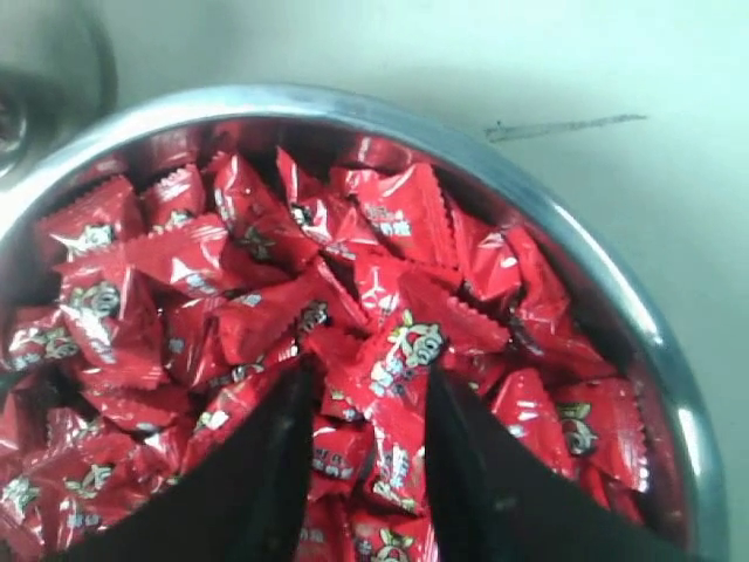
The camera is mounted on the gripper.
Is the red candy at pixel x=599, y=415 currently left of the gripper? No.
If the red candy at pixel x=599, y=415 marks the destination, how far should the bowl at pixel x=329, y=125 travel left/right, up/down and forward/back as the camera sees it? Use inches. Right by 2.7 inches, down by 2.9 inches, forward by 0.3 inches.
